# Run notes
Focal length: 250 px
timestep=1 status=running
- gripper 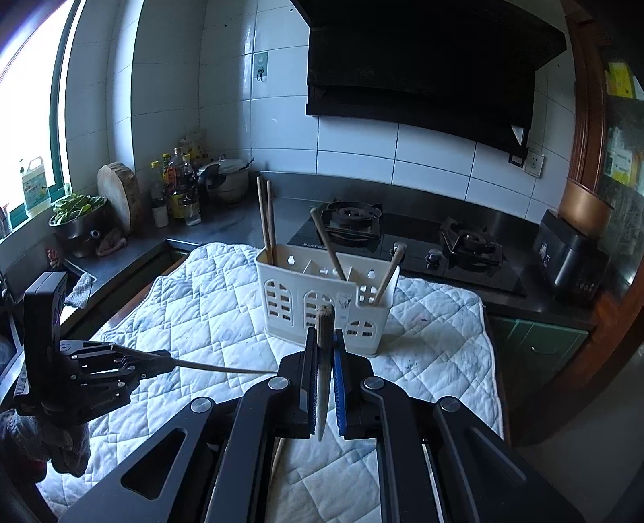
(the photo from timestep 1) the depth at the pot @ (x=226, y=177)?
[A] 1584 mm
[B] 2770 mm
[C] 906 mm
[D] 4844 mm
C
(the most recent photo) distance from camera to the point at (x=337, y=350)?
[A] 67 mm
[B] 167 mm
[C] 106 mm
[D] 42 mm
C
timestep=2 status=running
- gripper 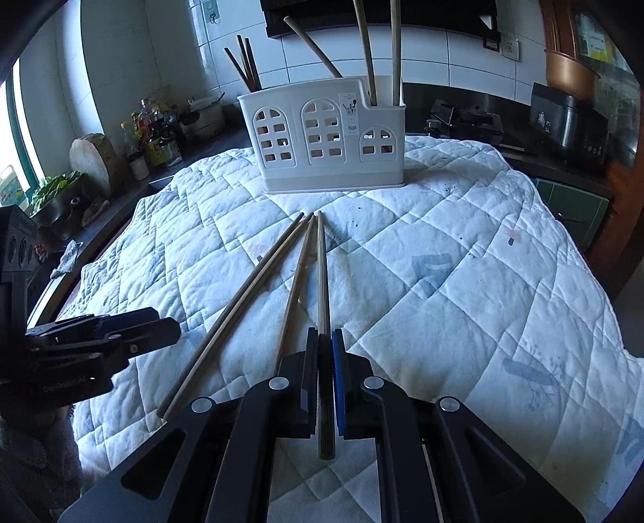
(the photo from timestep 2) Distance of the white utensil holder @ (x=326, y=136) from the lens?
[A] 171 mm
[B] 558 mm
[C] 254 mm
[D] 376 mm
C
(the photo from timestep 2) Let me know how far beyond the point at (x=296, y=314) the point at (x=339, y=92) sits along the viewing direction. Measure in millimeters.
30 mm
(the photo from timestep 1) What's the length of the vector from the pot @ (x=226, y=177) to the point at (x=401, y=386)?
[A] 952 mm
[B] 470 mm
A
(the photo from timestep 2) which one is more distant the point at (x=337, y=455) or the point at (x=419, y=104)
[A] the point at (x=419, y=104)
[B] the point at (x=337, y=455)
A
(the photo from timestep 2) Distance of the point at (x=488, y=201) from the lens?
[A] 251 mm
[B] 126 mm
A
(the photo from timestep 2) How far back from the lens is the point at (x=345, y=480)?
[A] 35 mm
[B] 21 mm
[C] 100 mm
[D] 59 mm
C
